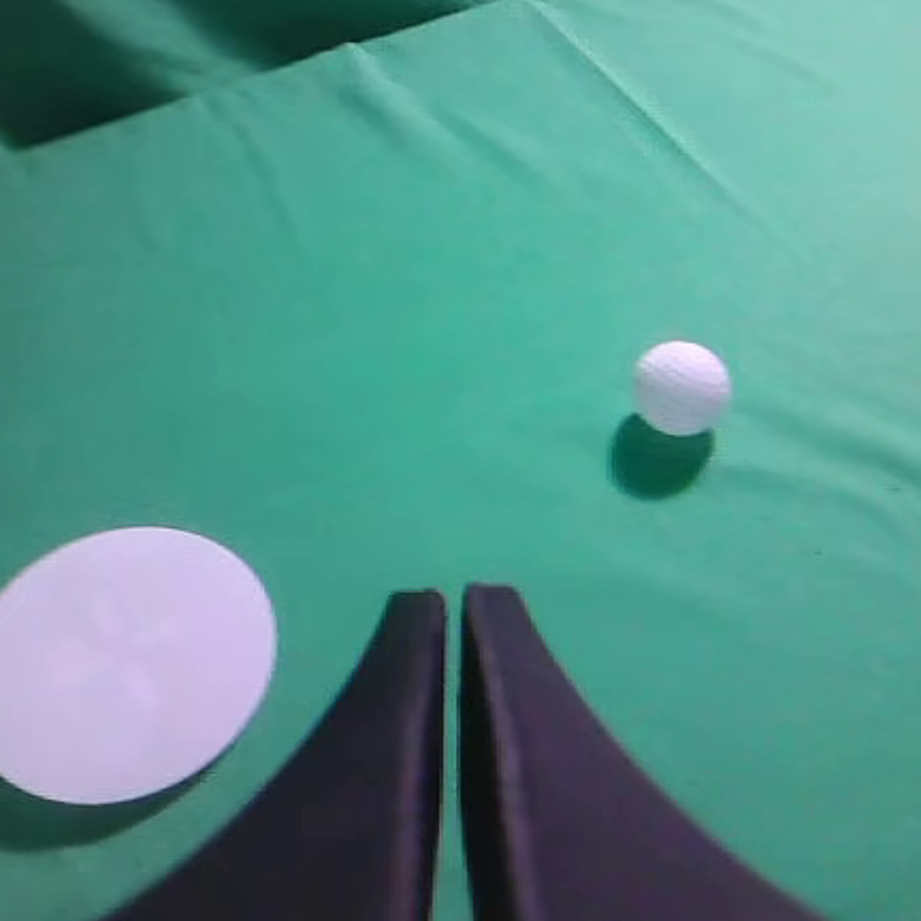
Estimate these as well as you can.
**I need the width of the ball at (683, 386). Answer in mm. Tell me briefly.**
The real-world width of the ball at (683, 386) is close to 38 millimetres.

